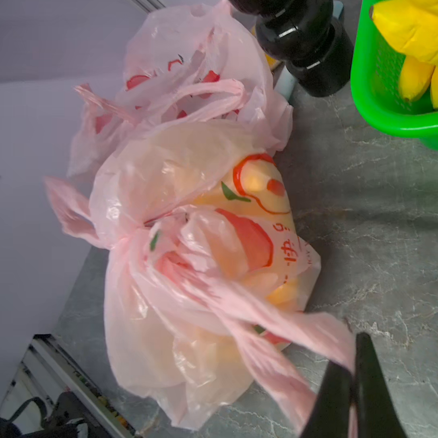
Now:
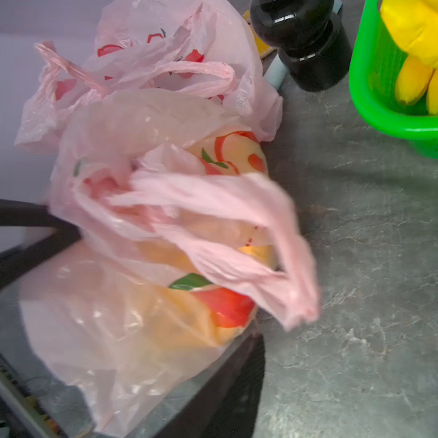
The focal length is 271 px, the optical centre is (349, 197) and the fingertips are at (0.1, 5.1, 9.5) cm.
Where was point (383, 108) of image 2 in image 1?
[385, 109]
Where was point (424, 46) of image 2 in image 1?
[419, 46]
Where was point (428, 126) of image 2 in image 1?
[429, 123]
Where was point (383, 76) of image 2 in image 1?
[384, 77]
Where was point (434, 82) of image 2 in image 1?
[436, 76]
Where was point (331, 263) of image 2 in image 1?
[351, 261]
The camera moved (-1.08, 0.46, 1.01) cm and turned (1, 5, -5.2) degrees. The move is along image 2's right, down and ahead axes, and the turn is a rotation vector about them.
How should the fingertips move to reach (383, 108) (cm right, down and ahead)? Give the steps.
In image 1: (385, 109)
Lens distortion: small, but non-square pixels can throw off triangulation
Depth by eye: about 20.1 cm
Right of the camera: about 2.5 cm
Down from the camera: about -6.2 cm
From the fingertips = (right, down, depth) - fingertips = (2.5, -6.2, 20.1) - (0.1, 5.1, 9.5) = (2.4, -11.3, 10.6) cm
Between the fingers? no
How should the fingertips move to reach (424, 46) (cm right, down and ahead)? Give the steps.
In image 1: (419, 46)
Lens distortion: small
Without the rotation = (419, 46) rotated by (-1, -5, 5.2) degrees = (406, 61)
Parallax in x = 406 - 424 = -18 px
Pixels from centre = 406 - 349 = 57 px
Depth = (focal length * move right - pixels from centre * move ahead) / parallax = (271 * (-1.08) - 57 * 1.01) / (-18) = (-292.68 - 57.57) / (-18) = -350.25 / (-18) = 19.5 cm
Right of the camera: about 5.4 cm
Down from the camera: about -10.1 cm
From the fingertips = (right, down, depth) - fingertips = (5.4, -10.1, 19.5) - (0.1, 5.1, 9.5) = (5.3, -15.2, 10.0) cm
Between the fingers? no
